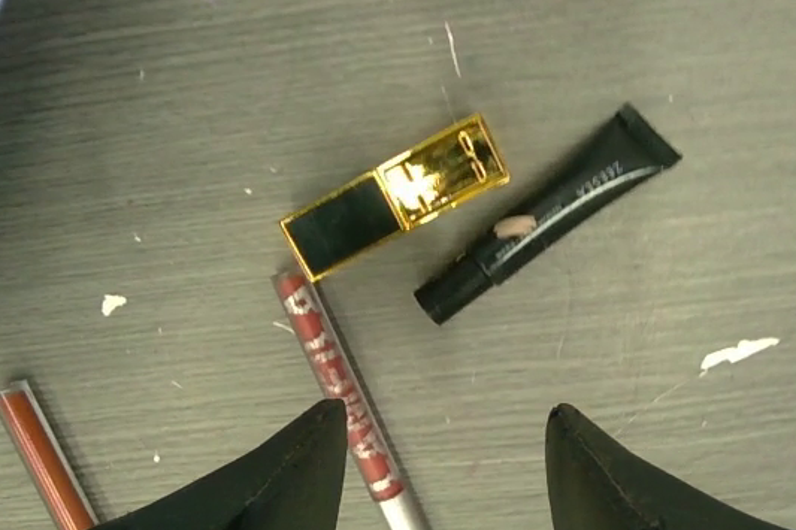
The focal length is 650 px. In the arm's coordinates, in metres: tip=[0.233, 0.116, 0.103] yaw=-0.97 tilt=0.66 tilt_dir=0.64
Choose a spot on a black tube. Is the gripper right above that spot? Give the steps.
Black tube: pixel (627, 153)
Spot straight below the gripper: (452, 333)
Error right in the image ≈ 0.057 m
Error up in the image ≈ 0.064 m
Image right, in the arm's axes = (cos(yaw), sin(yaw)) = (cos(-0.97), sin(-0.97)) = (0.565, -0.825)
Image up, in the arm's axes = (-sin(yaw), cos(yaw)) = (0.825, 0.565)
Move = error right · image right + error up · image up = 0.057 · (0.565, -0.825) + 0.064 · (0.825, 0.565) = (0.085, -0.011) m
New position = tip + move = (0.233, 0.116) + (0.085, -0.011) = (0.318, 0.105) m
Length of the move = √(0.085² + (-0.011)²) = 0.086 m
Lined up (within 0.02 m)? 0.086 ≥ 0.02, so no
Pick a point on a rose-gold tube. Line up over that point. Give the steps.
Rose-gold tube: pixel (17, 405)
Spot straight below the gripper: (452, 333)
Error right in the image ≈ -0.163 m
Error up in the image ≈ -0.026 m
Image right, in the arm's axes = (cos(yaw), sin(yaw)) = (cos(-0.97), sin(-0.97)) = (0.565, -0.825)
Image up, in the arm's axes = (-sin(yaw), cos(yaw)) = (0.825, 0.565)
Move = error right · image right + error up · image up = -0.163 · (0.565, -0.825) + (-0.026) · (0.825, 0.565) = (-0.114, 0.120) m
New position = tip + move = (0.233, 0.116) + (-0.114, 0.120) = (0.119, 0.236) m
Length of the move = √((-0.114)² + 0.120²) = 0.166 m
Lined up to begin with (within 0.02 m)? 0.166 ≥ 0.02, so no
